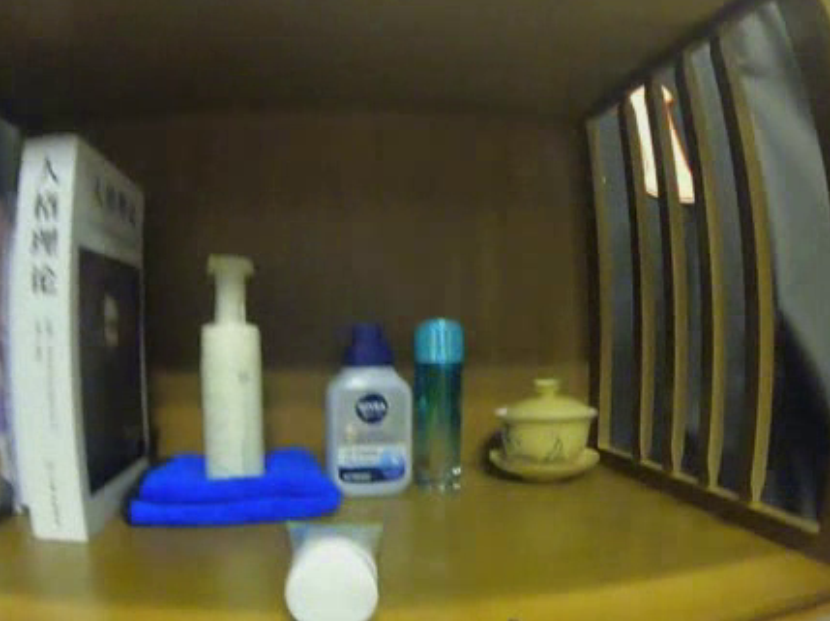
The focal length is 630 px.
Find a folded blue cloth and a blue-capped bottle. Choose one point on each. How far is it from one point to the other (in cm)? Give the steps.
Folded blue cloth: at (233, 492), depth ≈ 37.5 cm
Blue-capped bottle: at (368, 411), depth ≈ 42.8 cm
Difference in the image plane ≈ 9.9 cm
Depth difference = 42.8 − 37.5 = 5.3 cm
Straight-line distance = √(difference in the image plane² + depth difference²) = √(9.9² + 5.3²) = 11.2 cm
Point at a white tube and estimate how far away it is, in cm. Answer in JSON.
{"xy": [331, 581], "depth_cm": 22.6}
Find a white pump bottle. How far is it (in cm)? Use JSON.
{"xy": [231, 372], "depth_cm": 42.7}
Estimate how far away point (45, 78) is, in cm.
38.0
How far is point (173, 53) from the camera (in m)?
0.375
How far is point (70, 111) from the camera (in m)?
0.456
